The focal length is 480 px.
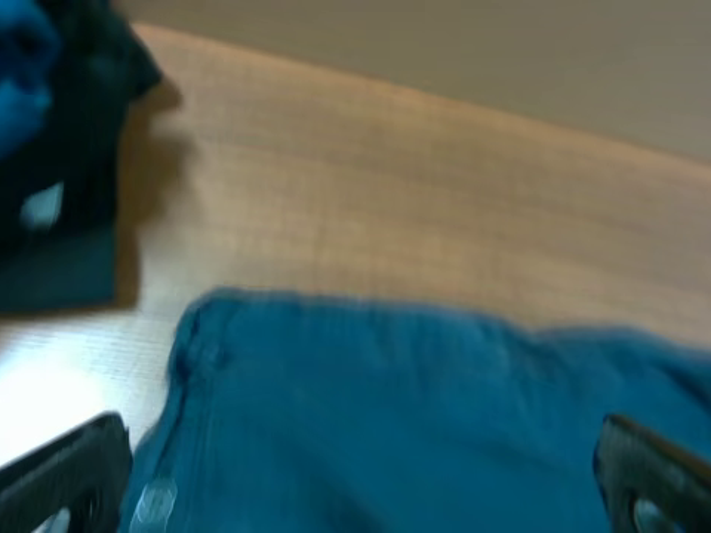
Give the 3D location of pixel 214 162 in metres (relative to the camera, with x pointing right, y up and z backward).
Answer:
(-0.102, 0.076, -0.351)

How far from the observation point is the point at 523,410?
296 mm

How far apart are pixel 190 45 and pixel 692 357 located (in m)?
0.455

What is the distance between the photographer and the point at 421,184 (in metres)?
0.368

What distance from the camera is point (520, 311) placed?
33.2 centimetres

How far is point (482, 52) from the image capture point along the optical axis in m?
0.367

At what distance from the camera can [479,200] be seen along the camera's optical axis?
369mm

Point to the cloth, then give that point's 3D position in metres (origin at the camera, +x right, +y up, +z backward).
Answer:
(455, 415), at (0.060, -0.090, -0.288)

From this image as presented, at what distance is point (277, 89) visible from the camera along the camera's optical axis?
390 millimetres

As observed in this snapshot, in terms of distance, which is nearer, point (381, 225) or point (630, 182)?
point (381, 225)

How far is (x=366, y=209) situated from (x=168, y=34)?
0.228 metres

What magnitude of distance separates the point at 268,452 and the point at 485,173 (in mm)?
260

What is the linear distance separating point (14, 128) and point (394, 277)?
0.742 feet

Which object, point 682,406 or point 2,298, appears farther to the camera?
point 682,406

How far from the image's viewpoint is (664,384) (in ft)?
1.044

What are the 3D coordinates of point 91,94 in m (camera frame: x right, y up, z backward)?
(-0.149, 0.097, -0.273)

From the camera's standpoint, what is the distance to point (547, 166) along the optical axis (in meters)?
0.395

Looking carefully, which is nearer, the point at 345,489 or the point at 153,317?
the point at 345,489
